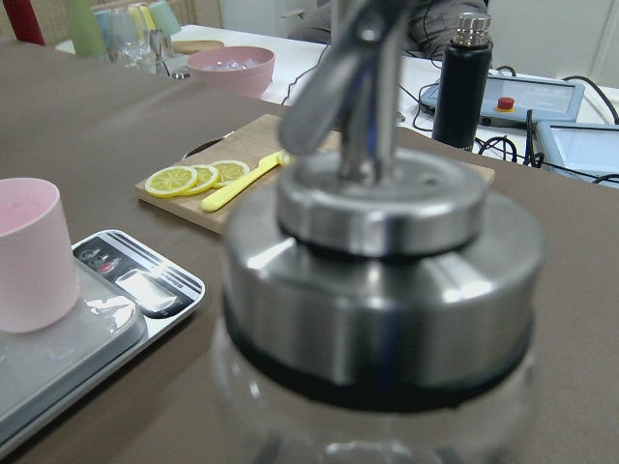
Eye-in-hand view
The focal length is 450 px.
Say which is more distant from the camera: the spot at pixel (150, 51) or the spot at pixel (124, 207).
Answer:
spot at pixel (150, 51)
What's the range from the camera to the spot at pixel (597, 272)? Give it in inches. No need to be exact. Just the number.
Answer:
15
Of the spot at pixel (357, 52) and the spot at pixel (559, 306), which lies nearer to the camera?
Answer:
spot at pixel (357, 52)
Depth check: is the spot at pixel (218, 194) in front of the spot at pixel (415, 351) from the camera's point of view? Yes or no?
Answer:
no
